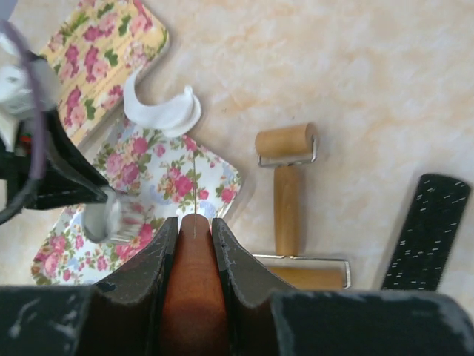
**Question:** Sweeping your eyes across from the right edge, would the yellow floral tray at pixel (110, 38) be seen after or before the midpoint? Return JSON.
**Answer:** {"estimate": "after"}

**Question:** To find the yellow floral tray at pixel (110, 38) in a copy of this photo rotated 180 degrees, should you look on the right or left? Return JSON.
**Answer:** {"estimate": "right"}

